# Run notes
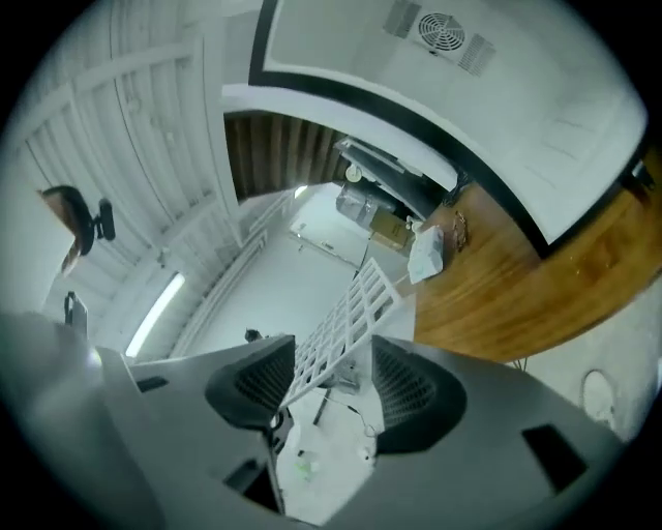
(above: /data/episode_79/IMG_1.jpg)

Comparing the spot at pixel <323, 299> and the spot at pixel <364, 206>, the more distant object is the spot at pixel <323, 299>.
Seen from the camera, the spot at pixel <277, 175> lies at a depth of 2.3m.
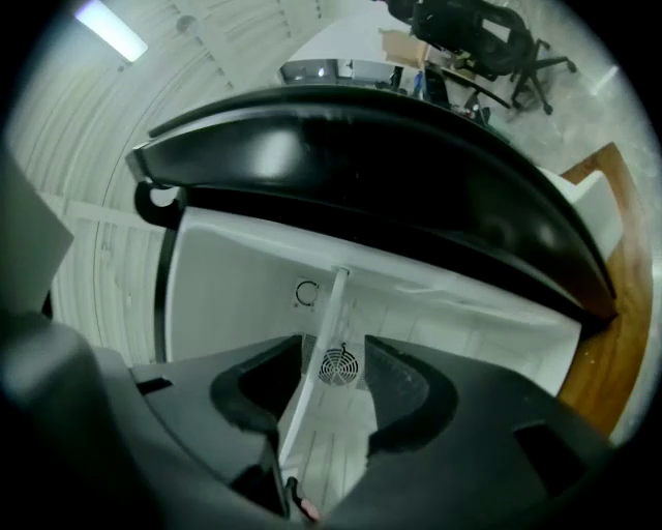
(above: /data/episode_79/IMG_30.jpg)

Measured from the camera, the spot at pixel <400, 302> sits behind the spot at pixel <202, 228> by 0.2m.
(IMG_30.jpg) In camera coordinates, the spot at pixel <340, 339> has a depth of 0.3m.
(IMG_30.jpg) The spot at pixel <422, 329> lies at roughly 0.3m from the camera.
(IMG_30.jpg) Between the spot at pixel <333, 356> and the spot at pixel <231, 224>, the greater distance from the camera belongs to the spot at pixel <333, 356>.
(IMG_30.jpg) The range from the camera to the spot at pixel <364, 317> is 0.3m.
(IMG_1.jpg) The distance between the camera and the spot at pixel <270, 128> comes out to 1.7m.
